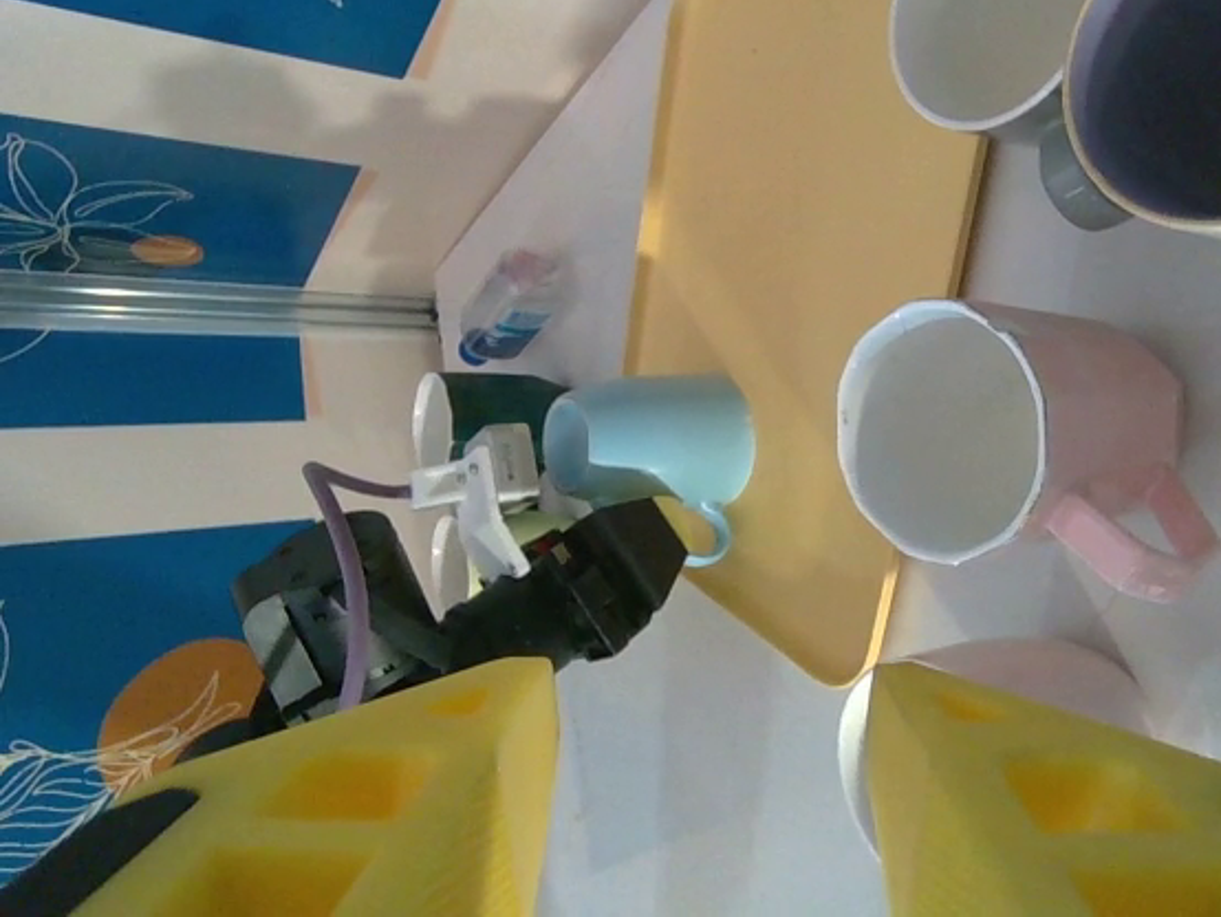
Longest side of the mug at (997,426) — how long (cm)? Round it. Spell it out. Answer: eleven centimetres
